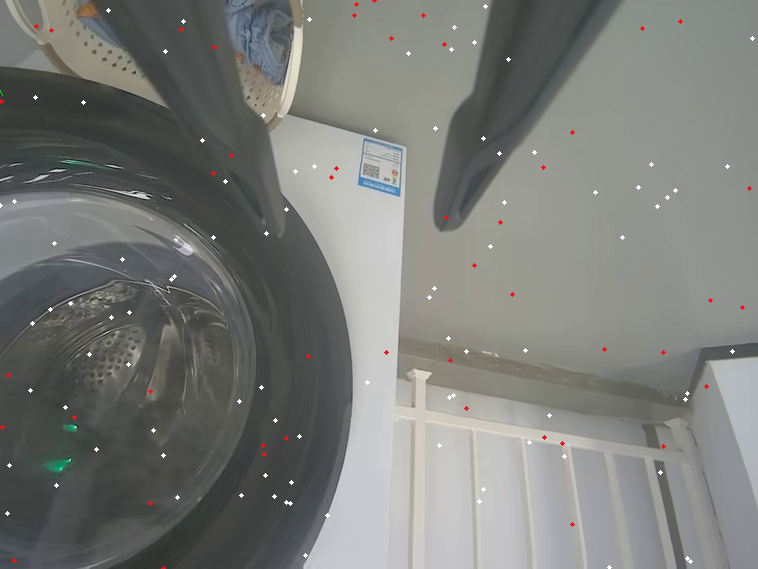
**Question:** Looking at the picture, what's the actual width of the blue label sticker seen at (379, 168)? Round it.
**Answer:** About 3 inches.

